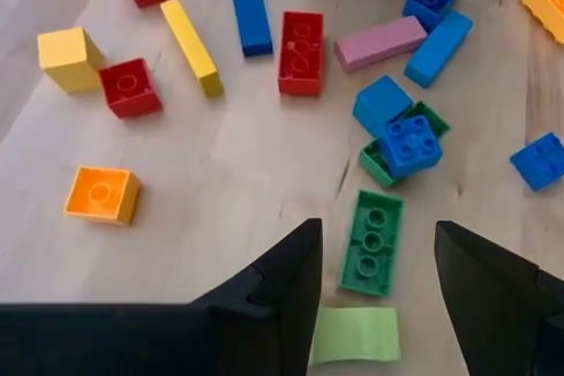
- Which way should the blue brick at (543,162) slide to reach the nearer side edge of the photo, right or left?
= right
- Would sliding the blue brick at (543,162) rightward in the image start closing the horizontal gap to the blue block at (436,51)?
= no
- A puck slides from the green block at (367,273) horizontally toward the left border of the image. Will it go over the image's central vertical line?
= yes
